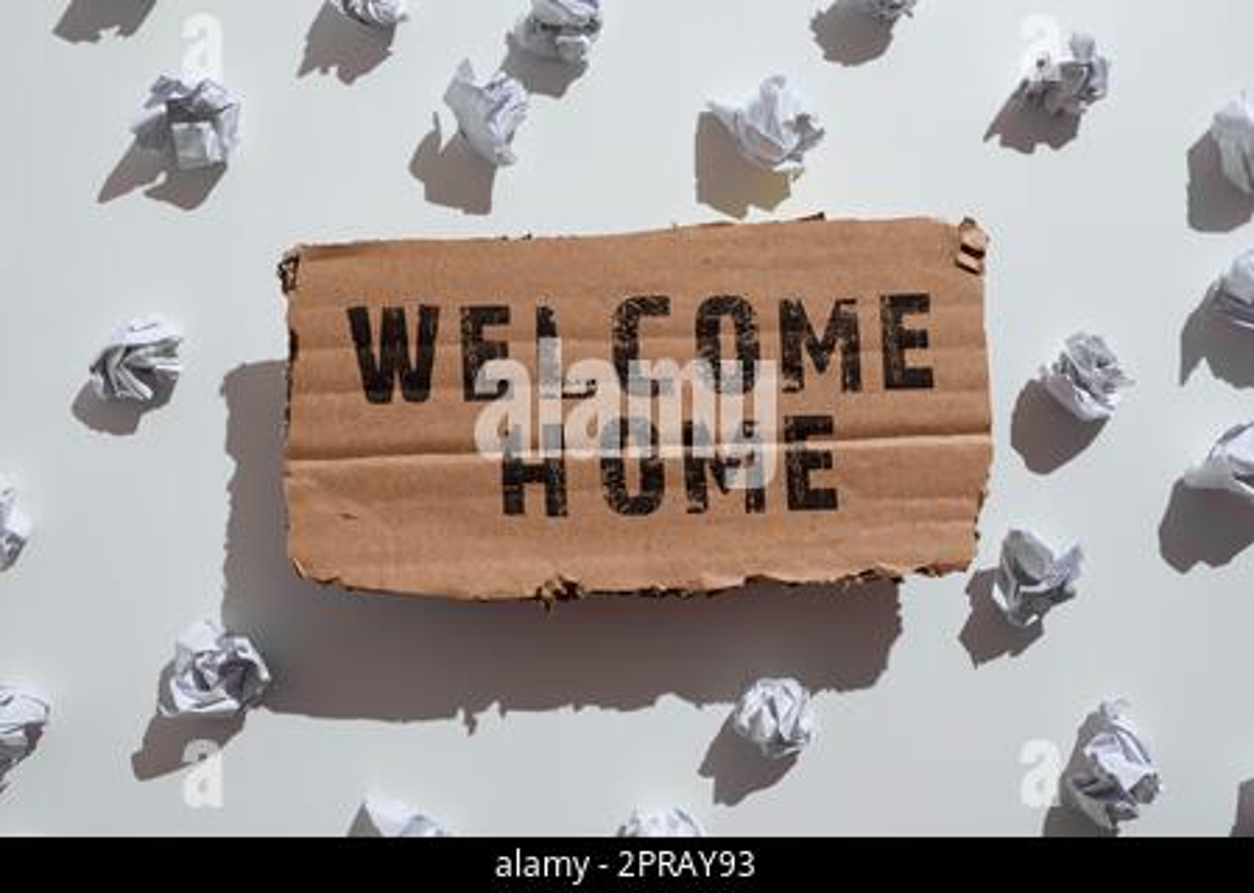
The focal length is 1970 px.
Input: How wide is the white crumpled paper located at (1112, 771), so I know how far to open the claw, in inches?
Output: about 1.4 inches
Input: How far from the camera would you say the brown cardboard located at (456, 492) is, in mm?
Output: about 799 millimetres
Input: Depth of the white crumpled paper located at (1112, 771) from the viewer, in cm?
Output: about 82.3 centimetres
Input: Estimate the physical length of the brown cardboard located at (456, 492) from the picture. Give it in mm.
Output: about 284 millimetres
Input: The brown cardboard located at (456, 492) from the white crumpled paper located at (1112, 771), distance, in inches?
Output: about 11.7 inches
